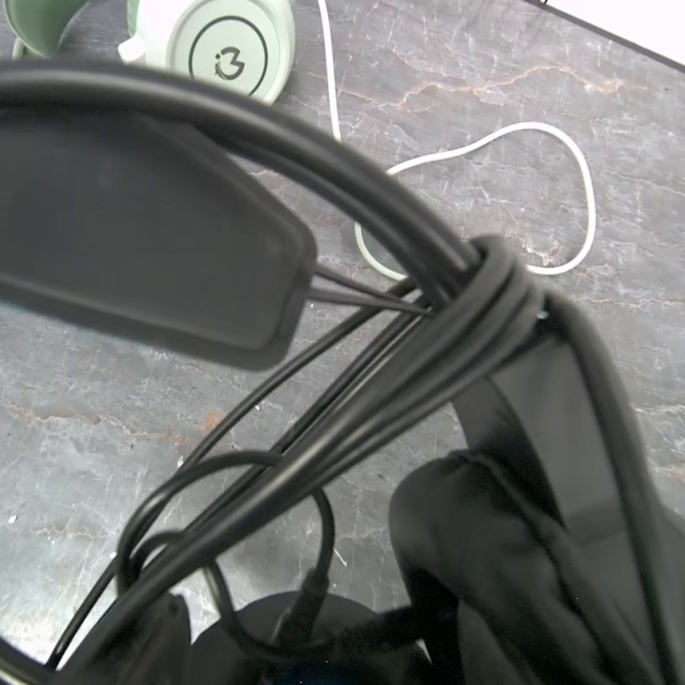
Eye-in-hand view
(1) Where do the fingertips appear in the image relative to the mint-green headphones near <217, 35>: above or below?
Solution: below
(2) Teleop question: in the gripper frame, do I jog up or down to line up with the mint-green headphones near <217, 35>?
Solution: up
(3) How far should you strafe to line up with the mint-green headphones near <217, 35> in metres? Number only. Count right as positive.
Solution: -0.059
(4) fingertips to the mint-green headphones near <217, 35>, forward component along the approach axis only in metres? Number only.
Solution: 0.247
